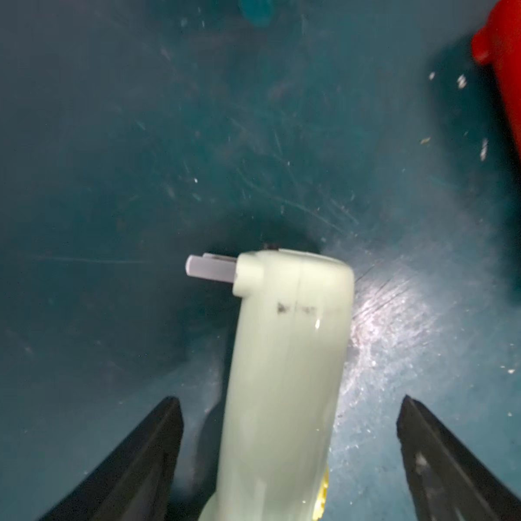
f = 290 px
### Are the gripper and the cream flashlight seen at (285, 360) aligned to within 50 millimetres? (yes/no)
Yes.

